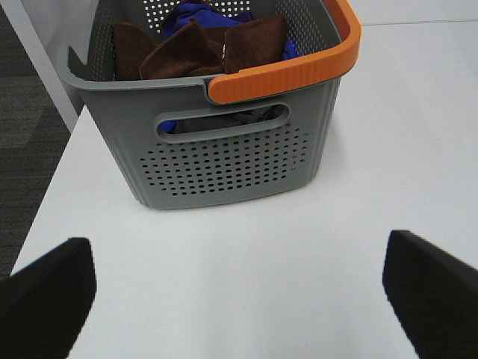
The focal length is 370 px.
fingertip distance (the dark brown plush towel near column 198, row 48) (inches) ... 15.9
